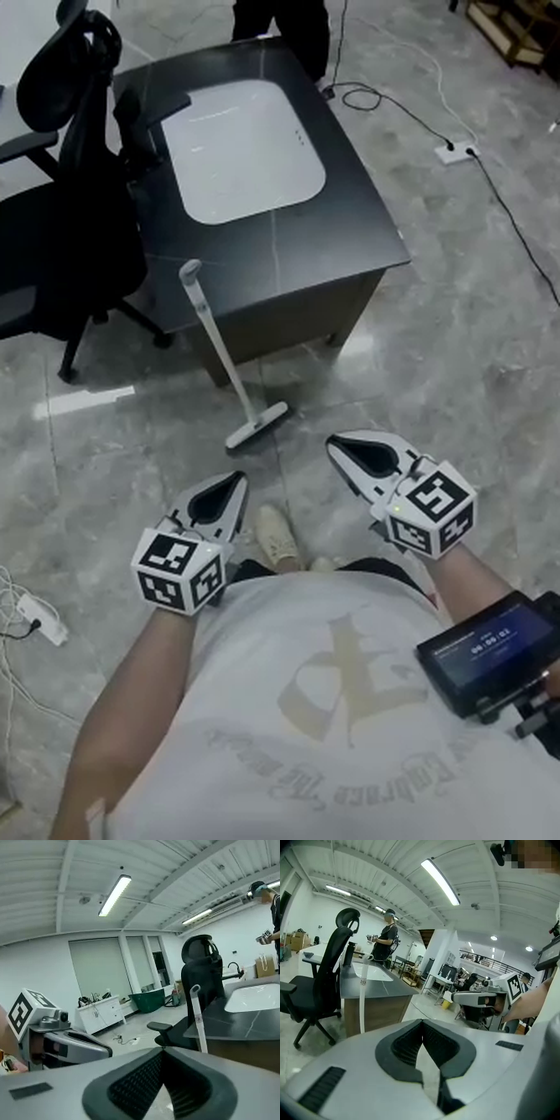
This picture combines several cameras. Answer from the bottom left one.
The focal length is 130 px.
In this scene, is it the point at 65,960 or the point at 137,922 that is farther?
the point at 137,922

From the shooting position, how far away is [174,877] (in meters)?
2.11

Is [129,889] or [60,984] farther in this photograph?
[60,984]

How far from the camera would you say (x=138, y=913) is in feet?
10.50

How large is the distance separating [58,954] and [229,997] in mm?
3618

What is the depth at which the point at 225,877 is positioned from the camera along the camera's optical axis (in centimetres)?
224.0

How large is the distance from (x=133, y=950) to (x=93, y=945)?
1339mm

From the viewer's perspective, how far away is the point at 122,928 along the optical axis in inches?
151.33

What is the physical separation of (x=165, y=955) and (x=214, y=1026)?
182.02 inches

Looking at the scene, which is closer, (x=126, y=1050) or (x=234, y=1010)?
(x=234, y=1010)

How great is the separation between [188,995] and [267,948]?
4.74 m

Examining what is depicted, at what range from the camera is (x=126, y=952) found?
403.5cm

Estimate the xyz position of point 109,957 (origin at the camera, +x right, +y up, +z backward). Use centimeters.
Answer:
(-91.9, 65.7, -379.5)

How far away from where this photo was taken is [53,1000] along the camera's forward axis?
109.89 inches

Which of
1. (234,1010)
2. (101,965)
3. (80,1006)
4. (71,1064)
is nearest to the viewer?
(71,1064)

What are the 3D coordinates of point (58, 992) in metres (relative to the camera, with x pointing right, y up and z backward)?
(-1.974, -0.276, -2.889)

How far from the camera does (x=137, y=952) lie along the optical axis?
4402 mm

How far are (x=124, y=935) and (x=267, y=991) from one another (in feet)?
13.54

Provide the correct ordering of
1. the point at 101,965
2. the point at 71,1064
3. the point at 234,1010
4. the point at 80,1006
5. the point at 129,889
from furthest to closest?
the point at 101,965
the point at 80,1006
the point at 129,889
the point at 234,1010
the point at 71,1064

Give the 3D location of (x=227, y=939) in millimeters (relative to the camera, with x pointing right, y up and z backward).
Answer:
(3325, 1630, -4038)

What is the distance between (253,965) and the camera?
118.03 inches

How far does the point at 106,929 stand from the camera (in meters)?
3.59

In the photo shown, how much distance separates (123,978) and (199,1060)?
3.90m
